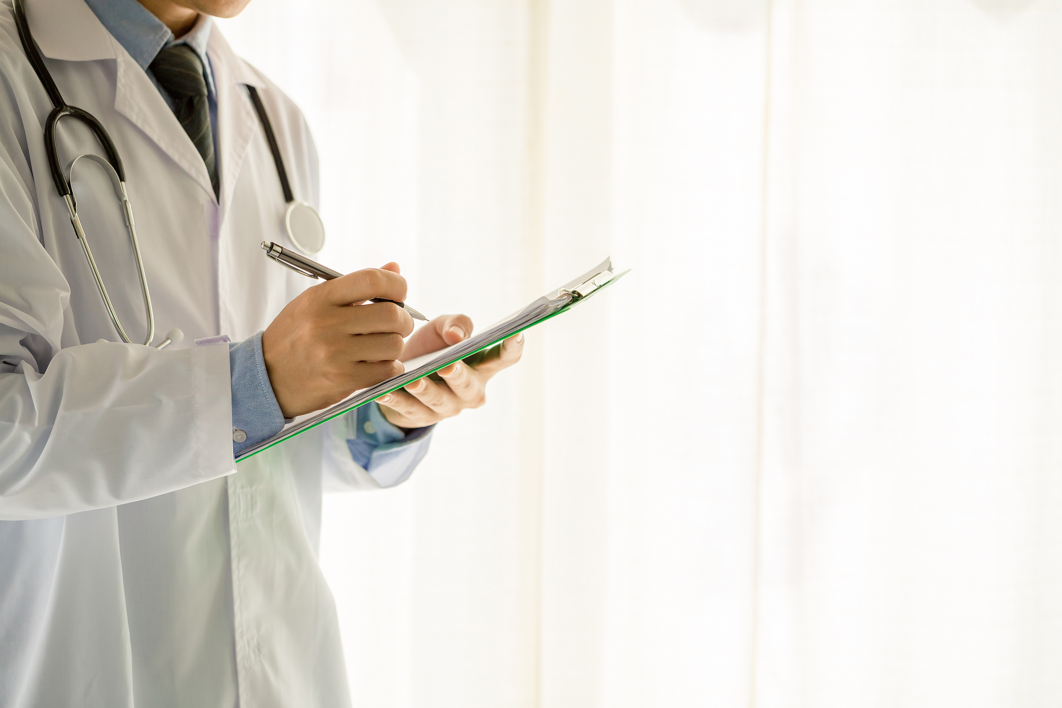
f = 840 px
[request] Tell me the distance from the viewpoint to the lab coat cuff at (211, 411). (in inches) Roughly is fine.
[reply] Approx. 24 inches
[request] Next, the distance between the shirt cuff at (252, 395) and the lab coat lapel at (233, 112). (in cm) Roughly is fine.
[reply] Approx. 36 centimeters
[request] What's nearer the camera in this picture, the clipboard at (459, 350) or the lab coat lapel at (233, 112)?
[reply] The clipboard
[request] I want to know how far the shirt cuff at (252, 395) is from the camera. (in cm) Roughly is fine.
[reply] Approx. 62 centimeters
